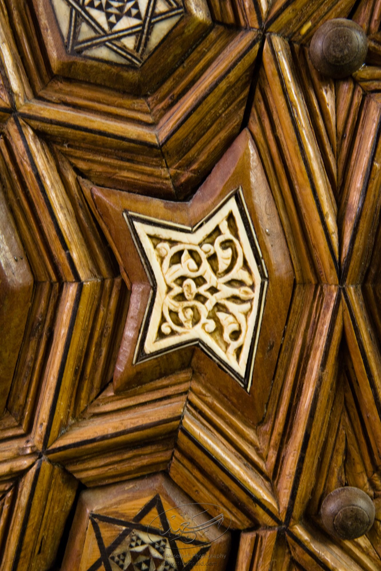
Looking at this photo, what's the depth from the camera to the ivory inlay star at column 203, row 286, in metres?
0.233
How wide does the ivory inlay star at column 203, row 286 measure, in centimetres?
4.3
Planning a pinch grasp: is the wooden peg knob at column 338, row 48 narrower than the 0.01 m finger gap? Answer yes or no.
No.
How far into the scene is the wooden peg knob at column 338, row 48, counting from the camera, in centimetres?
22.0
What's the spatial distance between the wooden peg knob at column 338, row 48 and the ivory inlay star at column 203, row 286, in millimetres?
97
